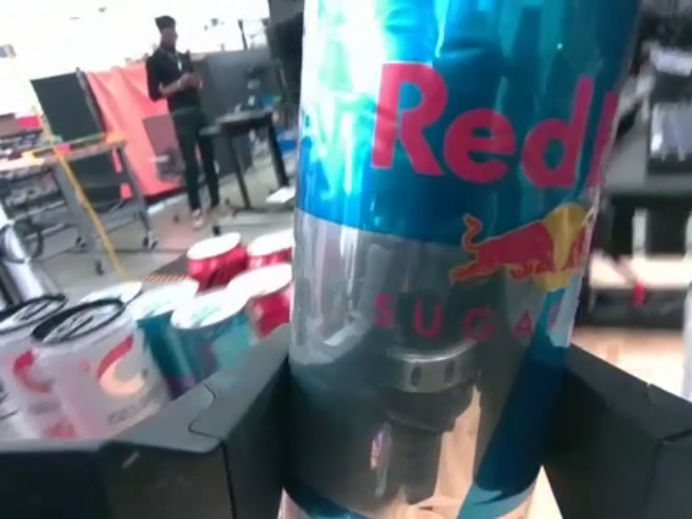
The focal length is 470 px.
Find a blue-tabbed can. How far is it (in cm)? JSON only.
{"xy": [214, 332], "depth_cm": 29.5}
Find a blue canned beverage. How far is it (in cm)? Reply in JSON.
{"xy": [460, 88], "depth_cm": 6.0}
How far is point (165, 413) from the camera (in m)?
0.064
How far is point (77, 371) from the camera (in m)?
0.260
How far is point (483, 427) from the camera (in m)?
0.073
